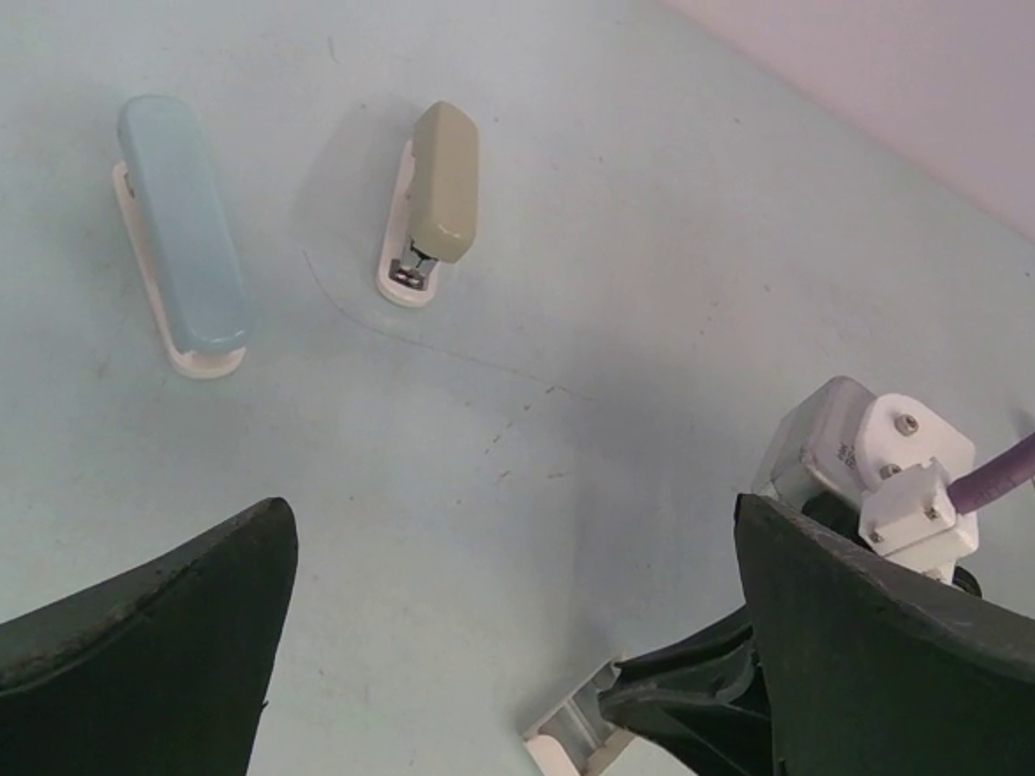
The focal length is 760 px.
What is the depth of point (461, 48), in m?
0.47
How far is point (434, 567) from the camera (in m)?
0.33
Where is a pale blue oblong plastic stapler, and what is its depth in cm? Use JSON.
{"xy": [163, 175], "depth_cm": 28.6}
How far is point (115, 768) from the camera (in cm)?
8.3
